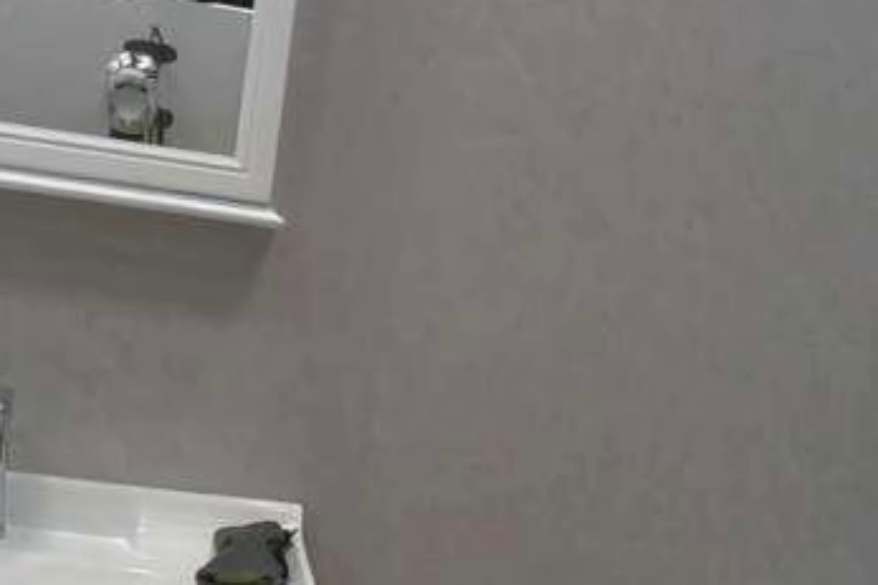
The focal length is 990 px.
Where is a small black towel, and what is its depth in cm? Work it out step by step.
Position in the image: (246, 558)
Opposite edges: (210, 555), (285, 561)
Size in the image = sqrt((285 - 210)^2 + (561 - 555)^2) = 75 px
Actual size: about 8.5 cm
Distance = focal length * actual size / size in the image = 990 * 8.5 / 75 = 112.2 cm
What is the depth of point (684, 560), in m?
1.321
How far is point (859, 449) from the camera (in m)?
1.324
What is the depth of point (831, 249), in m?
1.272
